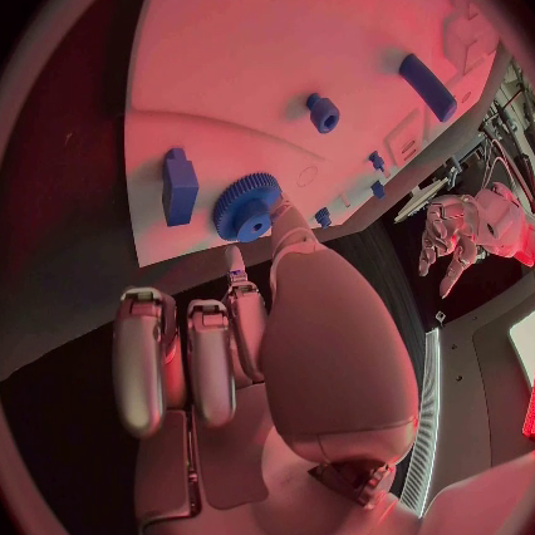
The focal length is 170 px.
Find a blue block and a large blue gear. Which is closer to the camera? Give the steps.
Blue block: pixel (181, 186), depth ≈ 6.2 cm
Large blue gear: pixel (241, 214), depth ≈ 12.2 cm
Compare the depths: 6.2 < 12.2
Answer: blue block
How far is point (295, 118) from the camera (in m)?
0.078
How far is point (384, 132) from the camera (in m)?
0.132
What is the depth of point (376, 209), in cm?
45.5
